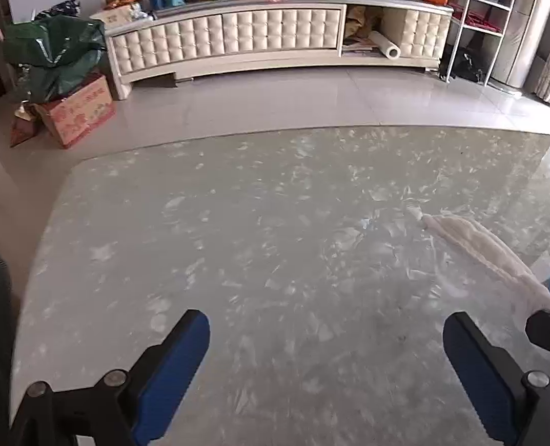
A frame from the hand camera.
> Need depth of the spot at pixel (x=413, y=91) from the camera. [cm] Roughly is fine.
That's 126 centimeters.
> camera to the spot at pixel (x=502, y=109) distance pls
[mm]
Around 1215 millimeters.
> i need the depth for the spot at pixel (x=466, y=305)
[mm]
Its depth is about 228 millimeters.
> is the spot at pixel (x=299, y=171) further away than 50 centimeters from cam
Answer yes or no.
no
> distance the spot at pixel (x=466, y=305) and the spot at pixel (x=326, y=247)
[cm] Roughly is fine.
Estimated: 14 centimeters.
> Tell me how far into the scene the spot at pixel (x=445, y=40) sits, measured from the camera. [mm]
That's 1256 millimeters.
